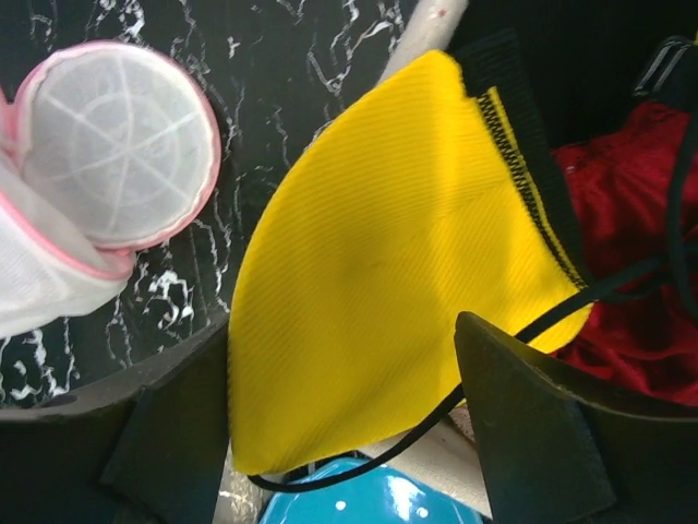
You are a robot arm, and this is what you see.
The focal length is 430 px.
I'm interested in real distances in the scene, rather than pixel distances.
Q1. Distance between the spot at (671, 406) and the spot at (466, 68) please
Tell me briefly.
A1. Just about 10.4 centimeters.

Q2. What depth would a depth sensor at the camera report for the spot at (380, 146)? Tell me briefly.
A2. Depth: 12.8 centimeters.

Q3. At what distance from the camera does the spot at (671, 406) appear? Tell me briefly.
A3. About 7.0 centimeters from the camera.

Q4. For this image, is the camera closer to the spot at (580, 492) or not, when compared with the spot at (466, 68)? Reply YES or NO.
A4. YES

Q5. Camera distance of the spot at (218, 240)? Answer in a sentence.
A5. It's 34.2 centimeters away.

